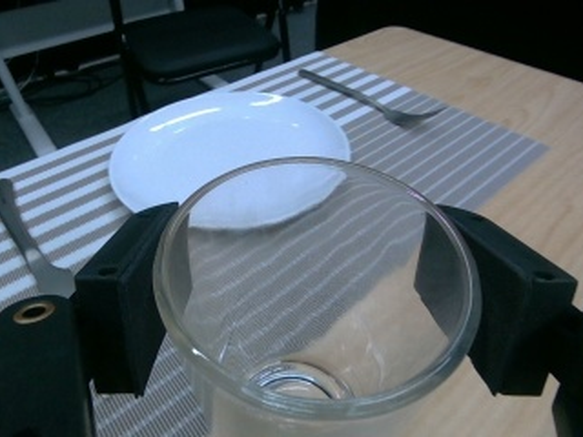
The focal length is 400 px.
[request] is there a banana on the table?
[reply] no, there's no banana on the table.
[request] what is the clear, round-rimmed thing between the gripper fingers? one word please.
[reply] glass
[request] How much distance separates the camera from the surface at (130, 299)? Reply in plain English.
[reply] The depth is 2.8 inches.
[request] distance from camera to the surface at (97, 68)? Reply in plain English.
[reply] Maybe 72.7 inches.
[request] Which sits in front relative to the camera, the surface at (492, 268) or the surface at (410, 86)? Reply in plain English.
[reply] The surface at (492, 268).
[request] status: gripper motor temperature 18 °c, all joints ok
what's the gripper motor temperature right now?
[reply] 18 °c
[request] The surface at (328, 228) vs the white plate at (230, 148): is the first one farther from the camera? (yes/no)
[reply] no
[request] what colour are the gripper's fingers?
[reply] the gripper's fingers are black.
